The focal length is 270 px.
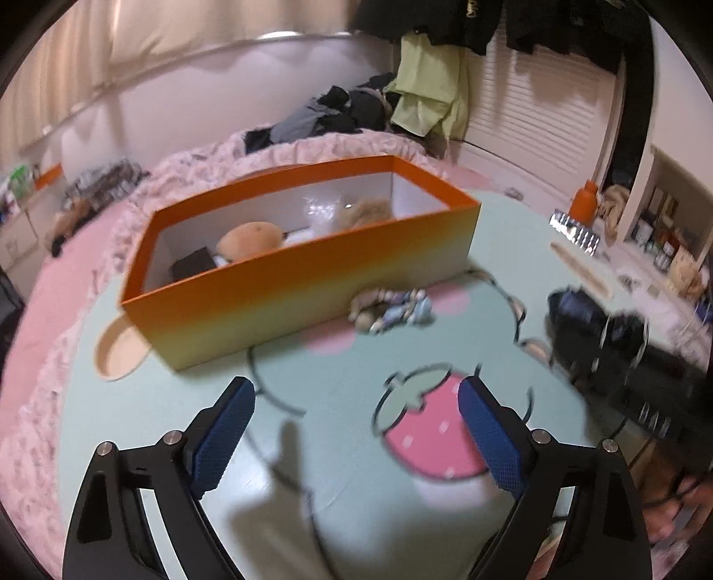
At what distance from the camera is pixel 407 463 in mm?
119

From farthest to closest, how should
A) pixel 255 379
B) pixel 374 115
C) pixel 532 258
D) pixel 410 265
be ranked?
pixel 374 115 > pixel 532 258 > pixel 410 265 > pixel 255 379

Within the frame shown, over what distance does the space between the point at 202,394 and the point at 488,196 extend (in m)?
0.397

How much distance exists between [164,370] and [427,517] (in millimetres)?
186

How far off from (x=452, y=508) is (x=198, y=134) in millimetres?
1447

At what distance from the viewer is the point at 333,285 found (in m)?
0.160

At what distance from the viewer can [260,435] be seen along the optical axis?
0.423ft

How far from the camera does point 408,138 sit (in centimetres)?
99.7

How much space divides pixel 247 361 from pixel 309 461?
2.95 inches

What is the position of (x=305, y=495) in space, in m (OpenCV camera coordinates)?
(-0.025, 0.096, 0.107)

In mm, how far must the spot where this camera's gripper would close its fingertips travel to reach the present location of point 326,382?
30

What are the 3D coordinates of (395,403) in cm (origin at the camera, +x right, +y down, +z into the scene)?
(2.1, 5.7, 14.2)

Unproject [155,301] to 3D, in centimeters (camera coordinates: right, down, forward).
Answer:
(-10.4, 0.1, 11.3)

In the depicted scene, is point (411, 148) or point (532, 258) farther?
point (411, 148)

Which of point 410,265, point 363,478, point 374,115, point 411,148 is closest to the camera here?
point 363,478

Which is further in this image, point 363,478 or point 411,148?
point 411,148

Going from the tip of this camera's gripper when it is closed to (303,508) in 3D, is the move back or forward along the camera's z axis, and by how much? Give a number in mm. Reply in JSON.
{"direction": "back", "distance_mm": 28}

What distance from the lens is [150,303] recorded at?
0.113 metres

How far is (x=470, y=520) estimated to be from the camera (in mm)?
93

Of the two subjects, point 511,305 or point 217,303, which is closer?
point 217,303

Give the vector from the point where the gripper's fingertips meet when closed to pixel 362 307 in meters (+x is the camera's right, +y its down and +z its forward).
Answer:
(0.004, -0.030, 0.044)

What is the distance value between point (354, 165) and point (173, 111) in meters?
1.243

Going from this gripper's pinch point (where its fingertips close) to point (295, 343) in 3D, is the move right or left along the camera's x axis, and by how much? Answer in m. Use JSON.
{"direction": "left", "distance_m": 0.039}

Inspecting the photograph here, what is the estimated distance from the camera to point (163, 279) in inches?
6.88

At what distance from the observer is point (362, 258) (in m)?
0.155

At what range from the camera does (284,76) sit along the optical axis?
0.929 metres

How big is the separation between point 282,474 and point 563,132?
965 mm
